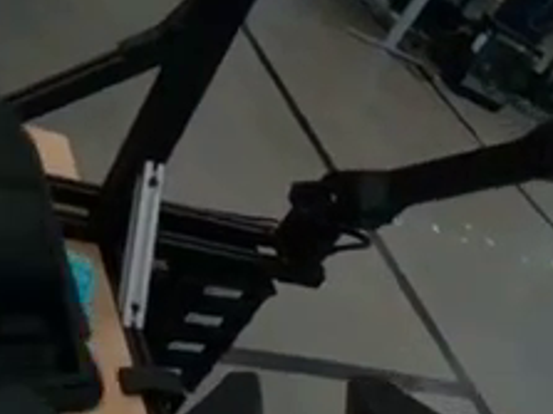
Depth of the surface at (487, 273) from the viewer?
3.54 m.
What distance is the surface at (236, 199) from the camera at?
It's 2.83 m away.
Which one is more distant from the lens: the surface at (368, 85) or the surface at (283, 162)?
The surface at (368, 85) is deeper.
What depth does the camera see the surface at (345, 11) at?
About 5.33 m.
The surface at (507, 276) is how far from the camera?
3.64 m, roughly.
